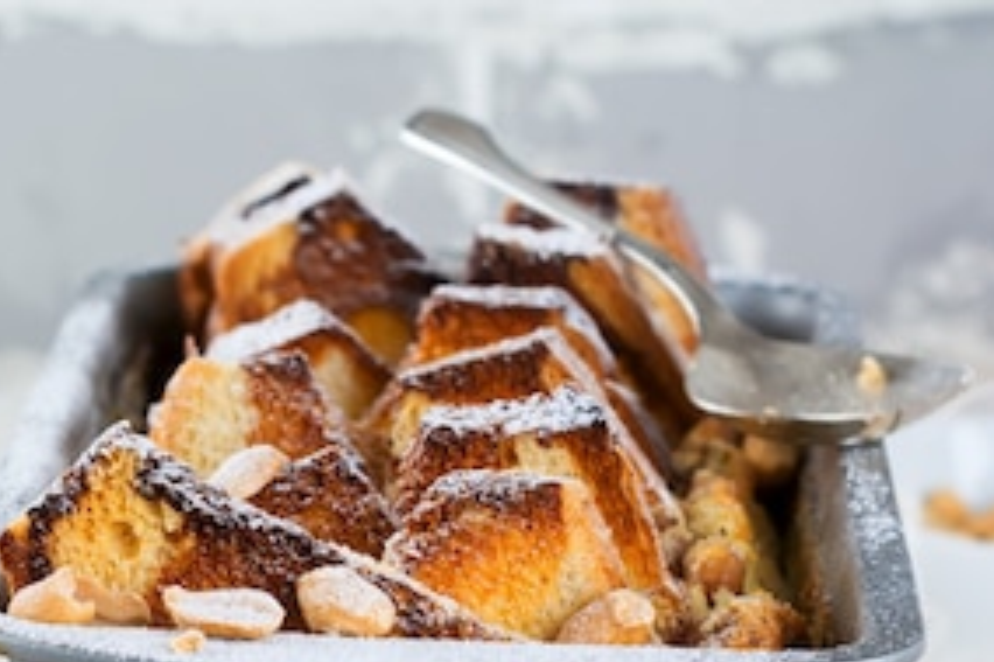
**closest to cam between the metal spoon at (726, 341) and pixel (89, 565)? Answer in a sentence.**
From the camera's viewpoint, the closer of the metal spoon at (726, 341) and pixel (89, 565) is pixel (89, 565).

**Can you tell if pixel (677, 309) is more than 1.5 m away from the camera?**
No

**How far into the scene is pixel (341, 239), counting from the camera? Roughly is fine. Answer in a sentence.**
Pixel (341, 239) has a depth from the camera of 78 cm.

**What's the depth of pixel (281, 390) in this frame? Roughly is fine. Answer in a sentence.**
Pixel (281, 390) lies at roughly 69 cm from the camera.

